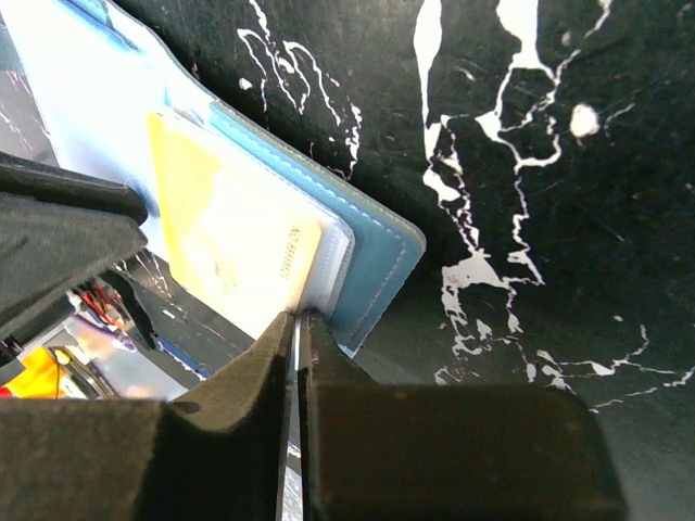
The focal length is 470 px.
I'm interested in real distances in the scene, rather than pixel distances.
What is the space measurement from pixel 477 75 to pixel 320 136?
39 mm

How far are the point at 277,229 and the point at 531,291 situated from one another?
0.206 feet

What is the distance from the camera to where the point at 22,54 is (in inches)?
6.06

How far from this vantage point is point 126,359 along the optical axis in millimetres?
467

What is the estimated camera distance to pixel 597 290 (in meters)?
0.085

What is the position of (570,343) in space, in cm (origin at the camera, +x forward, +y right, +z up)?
(9.6, 4.5, -1.7)

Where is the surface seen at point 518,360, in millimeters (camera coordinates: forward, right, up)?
(108, 39, -23)

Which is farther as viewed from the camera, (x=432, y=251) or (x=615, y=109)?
(x=432, y=251)

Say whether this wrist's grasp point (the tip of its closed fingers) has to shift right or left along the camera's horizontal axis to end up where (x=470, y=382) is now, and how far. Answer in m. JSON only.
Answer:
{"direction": "right", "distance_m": 0.048}

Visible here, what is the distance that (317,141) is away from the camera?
10.5 centimetres

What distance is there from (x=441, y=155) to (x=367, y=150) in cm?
1.7

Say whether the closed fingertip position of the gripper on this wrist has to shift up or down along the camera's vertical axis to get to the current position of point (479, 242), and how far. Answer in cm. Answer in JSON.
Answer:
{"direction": "up", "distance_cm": 2.3}

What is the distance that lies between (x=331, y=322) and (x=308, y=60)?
0.075 metres

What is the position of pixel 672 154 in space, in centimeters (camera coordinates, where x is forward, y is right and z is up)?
(6.5, 4.4, 1.4)

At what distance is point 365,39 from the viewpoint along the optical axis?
82 mm

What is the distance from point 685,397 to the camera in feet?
0.287

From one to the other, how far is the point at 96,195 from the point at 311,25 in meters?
0.107

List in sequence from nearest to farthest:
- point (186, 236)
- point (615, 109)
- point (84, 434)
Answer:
point (84, 434)
point (615, 109)
point (186, 236)

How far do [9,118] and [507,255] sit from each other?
0.838 feet

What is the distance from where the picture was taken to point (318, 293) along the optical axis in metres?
0.132

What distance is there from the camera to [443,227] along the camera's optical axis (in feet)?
0.322

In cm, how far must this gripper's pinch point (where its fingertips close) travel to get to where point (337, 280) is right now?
3.1

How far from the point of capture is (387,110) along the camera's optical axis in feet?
0.291

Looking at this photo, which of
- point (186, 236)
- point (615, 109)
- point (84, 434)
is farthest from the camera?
point (186, 236)

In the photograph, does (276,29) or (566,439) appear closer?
(566,439)

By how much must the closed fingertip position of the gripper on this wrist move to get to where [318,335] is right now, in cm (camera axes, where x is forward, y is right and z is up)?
(-3.2, 0.9, 0.1)

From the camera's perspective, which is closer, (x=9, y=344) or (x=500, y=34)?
(x=500, y=34)
